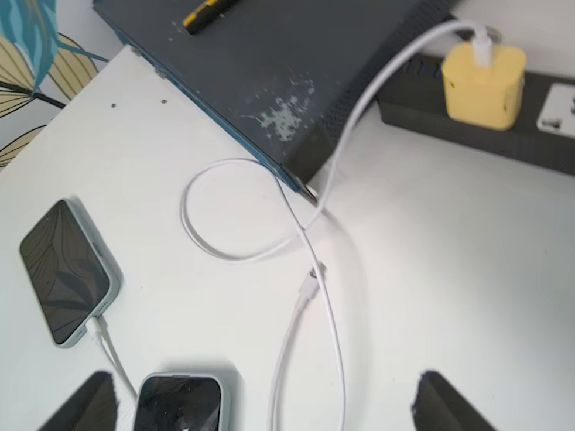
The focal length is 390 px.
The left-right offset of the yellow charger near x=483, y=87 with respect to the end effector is 131 mm to the right.
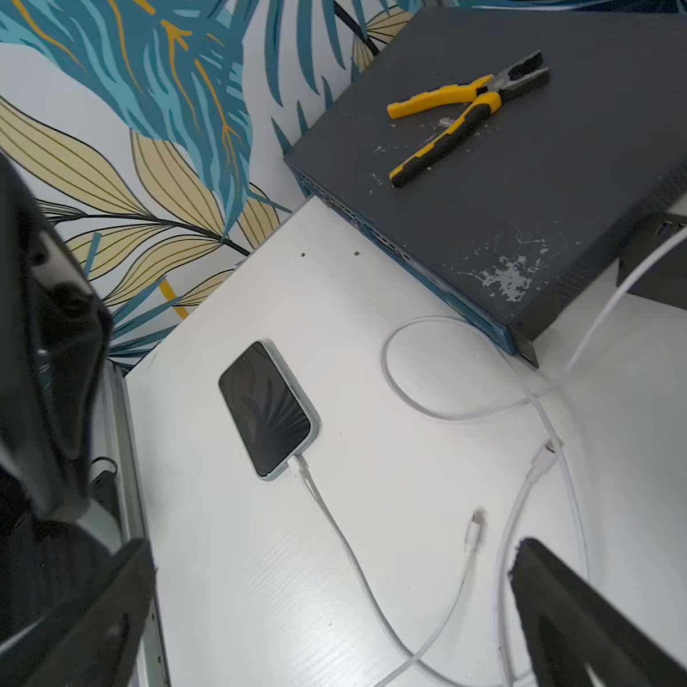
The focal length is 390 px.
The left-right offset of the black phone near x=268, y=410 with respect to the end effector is 67 mm to the left.
